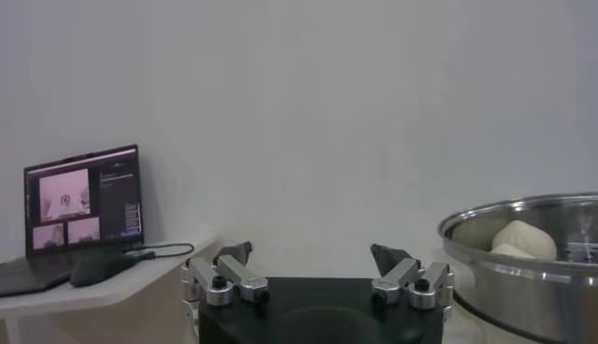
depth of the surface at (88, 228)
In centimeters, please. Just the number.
78.2
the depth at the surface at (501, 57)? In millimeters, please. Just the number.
636
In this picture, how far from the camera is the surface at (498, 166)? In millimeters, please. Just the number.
644
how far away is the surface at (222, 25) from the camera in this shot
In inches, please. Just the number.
30.1
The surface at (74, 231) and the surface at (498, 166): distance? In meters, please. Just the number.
1.029
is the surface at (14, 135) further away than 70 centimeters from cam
Yes
